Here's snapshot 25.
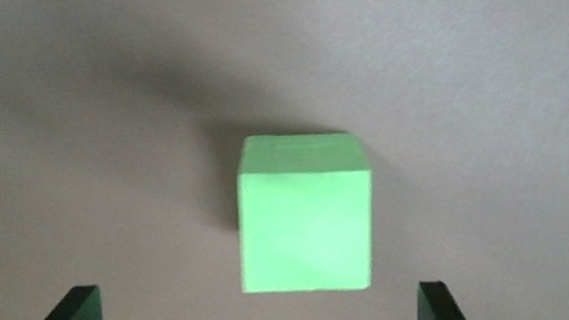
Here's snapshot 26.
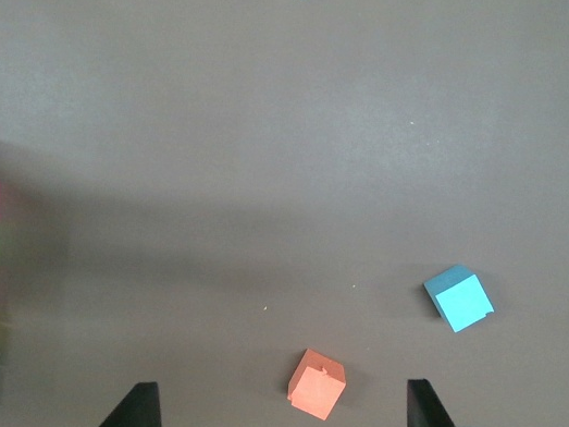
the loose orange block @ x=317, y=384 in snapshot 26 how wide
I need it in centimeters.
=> 7.3
